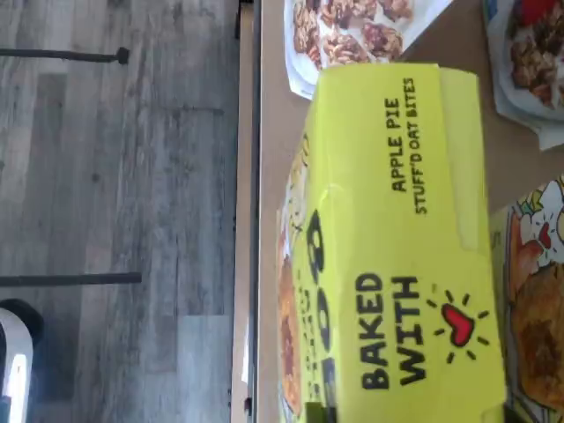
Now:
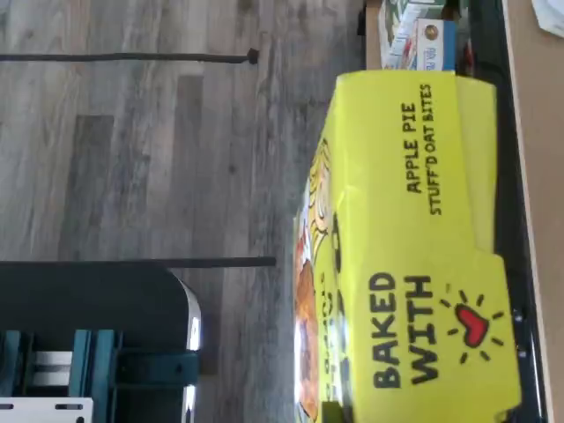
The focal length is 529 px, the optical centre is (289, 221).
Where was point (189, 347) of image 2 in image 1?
[5, 392]
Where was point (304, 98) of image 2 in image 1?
[177, 102]
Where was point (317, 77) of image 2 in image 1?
[192, 82]
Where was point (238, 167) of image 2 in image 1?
[102, 176]
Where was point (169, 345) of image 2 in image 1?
out of view
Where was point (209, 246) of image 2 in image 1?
[67, 262]
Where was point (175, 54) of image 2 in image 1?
[37, 50]
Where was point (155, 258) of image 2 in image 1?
[5, 276]
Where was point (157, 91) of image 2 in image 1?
[14, 90]
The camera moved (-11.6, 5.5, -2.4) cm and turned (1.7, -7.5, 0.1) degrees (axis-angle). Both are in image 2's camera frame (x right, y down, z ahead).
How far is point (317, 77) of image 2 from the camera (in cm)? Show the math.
Same point in image 1: (192, 82)
Lens distortion: small
With the camera's turn undone = (192, 82) rotated by (-1.7, 7.5, -0.1) degrees = (263, 101)
Parallax in x = 263 - 317 = -54 px
Pixels from centre = 263 - 289 = -26 px
Depth = (focal length * move right - pixels from centre * move ahead) / parallax = (529 * (-11.6) - (-26) * (-2.4)) / (-54) = (-6136.4 - 62.4) / (-54) = -6198.8 / (-54) = 114.8 cm
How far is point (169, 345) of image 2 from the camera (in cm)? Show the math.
Same point in image 1: out of view, so can't triangulate
Estimated depth ~ 65.9 cm
